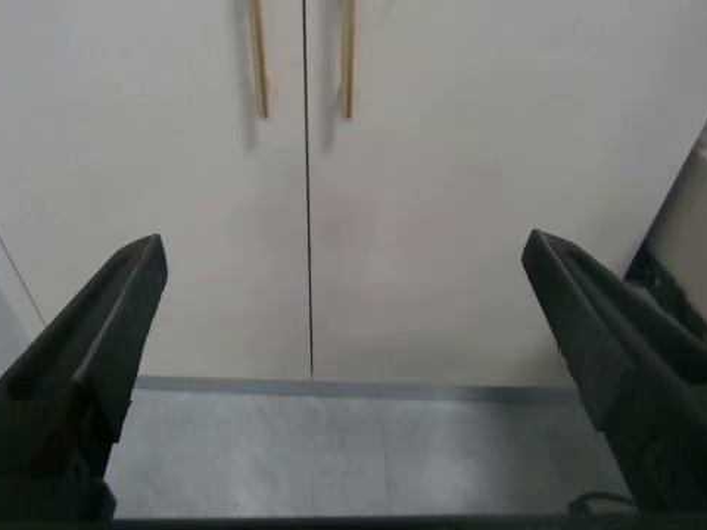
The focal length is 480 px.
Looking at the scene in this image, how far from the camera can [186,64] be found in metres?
0.460

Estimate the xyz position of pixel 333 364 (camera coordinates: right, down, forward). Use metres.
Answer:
(-0.034, 0.159, 0.777)

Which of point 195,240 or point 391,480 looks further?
point 391,480

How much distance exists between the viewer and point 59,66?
0.454 meters

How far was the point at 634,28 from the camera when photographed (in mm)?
466

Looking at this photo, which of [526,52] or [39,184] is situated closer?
[526,52]

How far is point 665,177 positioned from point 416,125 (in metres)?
0.290

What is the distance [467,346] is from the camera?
2.473 ft

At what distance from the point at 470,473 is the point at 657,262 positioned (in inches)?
16.65

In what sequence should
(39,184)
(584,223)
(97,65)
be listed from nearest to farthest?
(97,65), (39,184), (584,223)

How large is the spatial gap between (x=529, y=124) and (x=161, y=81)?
38.0cm

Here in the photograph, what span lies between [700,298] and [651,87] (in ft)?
0.777

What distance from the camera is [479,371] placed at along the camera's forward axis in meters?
0.794

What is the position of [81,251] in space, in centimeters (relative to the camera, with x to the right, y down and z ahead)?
(-35.4, -1.9, 60.0)

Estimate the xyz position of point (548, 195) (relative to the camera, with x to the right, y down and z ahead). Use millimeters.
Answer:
(224, -81, 580)

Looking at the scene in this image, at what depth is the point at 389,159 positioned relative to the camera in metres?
0.541

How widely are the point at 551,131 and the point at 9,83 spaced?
0.561 meters

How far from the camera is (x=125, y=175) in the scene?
0.535 metres

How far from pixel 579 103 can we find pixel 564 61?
0.050 metres

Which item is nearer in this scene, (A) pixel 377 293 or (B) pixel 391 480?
(A) pixel 377 293

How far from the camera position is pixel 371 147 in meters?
0.532

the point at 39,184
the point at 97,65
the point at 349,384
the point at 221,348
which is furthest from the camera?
the point at 349,384

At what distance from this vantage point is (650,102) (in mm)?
512
